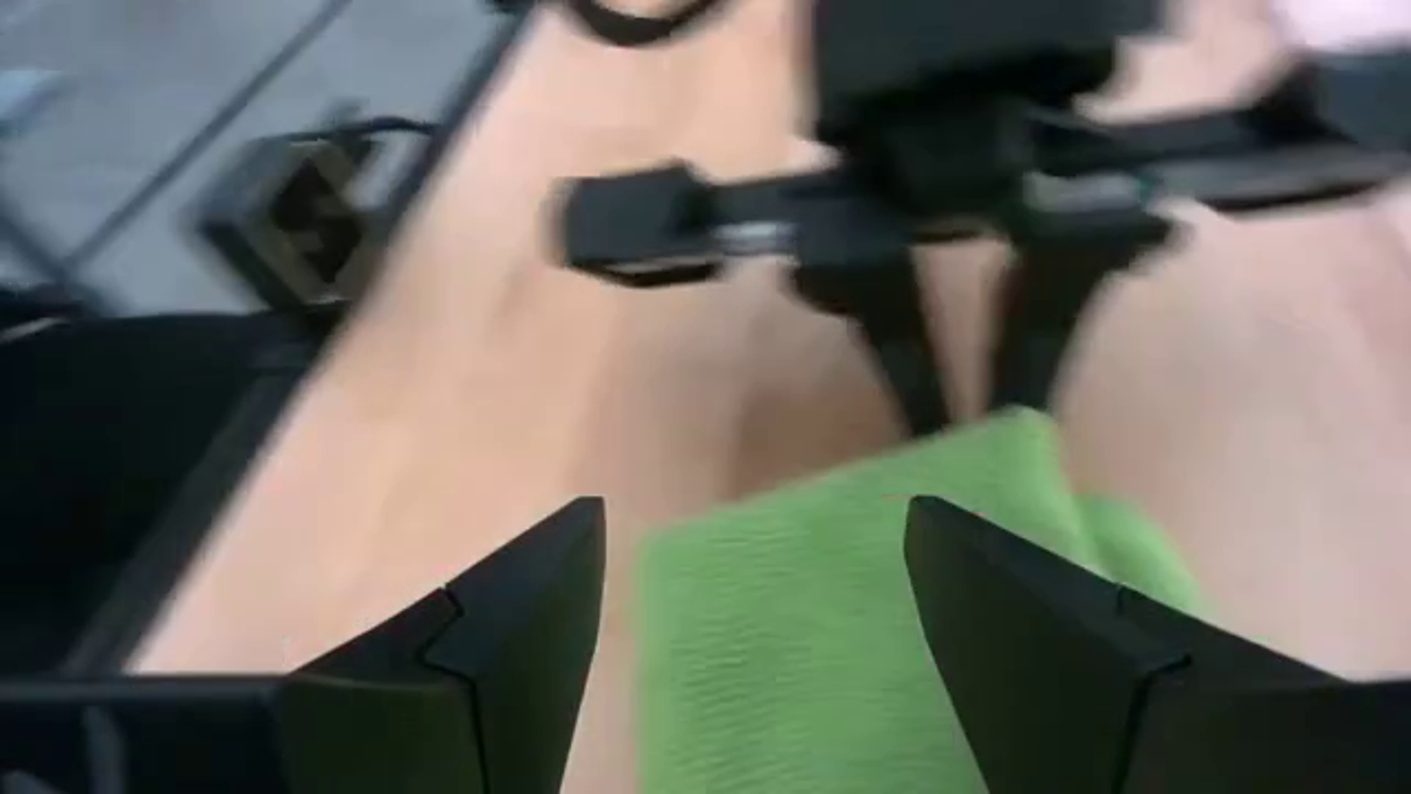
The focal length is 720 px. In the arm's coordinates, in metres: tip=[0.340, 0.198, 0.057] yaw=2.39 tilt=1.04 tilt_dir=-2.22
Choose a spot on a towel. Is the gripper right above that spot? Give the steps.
Towel: at (882, 596)
Going straight down, the gripper lands at: (793, 619)
Offset right in the image ≈ 0.018 m
Offset up in the image ≈ 0.003 m
Image right, in the arm's axes = (cos(yaw), sin(yaw)) = (cos(2.39), sin(2.39)) = (-0.731, 0.683)
Image up, in the arm's axes = (-sin(yaw), cos(yaw)) = (-0.683, -0.731)
Move = offset right * image right + offset up * image up = 0.018 * (-0.731, 0.683) + 0.003 * (-0.683, -0.731) = (-0.015, 0.010) m
New position = tip + move = (0.340, 0.198) + (-0.015, 0.010) = (0.325, 0.208) m
Length of the move = sqrt((-0.015)^2 + 0.010^2) = 0.018 m
Lined up (within 0.02 m)? 0.018 < 0.02, so yes
